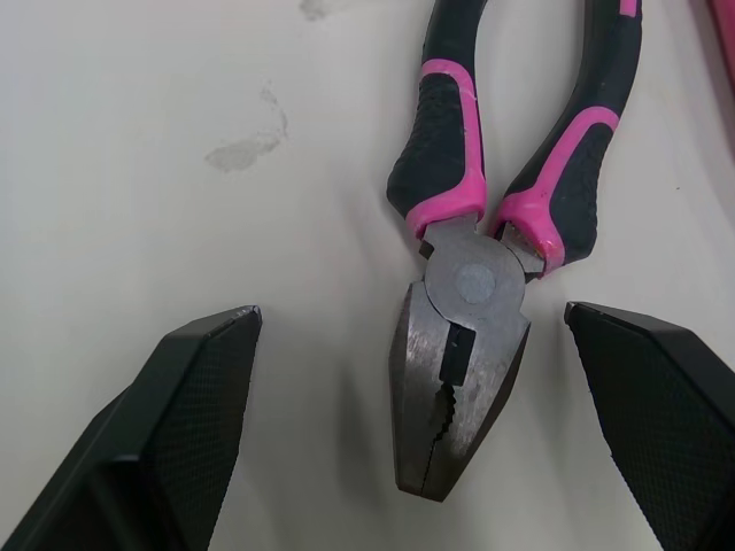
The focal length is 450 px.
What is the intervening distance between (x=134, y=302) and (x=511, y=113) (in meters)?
0.109

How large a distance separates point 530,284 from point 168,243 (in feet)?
0.293

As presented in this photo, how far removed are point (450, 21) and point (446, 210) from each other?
0.171 ft

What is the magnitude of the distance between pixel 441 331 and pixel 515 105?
0.071 m

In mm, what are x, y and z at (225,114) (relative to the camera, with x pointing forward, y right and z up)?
(122, -39, 44)

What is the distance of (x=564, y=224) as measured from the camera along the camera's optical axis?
96 millimetres

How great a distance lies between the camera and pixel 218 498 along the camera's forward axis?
7.6cm

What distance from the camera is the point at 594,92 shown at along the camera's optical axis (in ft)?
0.357

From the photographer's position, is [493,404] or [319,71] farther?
[319,71]

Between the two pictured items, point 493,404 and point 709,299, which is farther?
point 709,299

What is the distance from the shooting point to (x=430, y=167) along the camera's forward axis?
0.100m

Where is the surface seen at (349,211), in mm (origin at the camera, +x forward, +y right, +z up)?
(114, -5, 17)

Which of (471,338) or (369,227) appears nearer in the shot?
(471,338)

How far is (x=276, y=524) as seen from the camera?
3.66 inches

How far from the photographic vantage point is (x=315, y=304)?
10.7 centimetres

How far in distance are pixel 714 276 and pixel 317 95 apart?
114 mm

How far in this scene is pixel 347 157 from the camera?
11.9 centimetres

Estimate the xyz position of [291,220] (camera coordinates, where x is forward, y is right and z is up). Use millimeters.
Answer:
(113, -20, 14)

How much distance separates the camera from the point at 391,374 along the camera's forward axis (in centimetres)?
9.2

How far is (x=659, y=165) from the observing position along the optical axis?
0.122 metres

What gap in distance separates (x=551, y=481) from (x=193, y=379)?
0.078 m
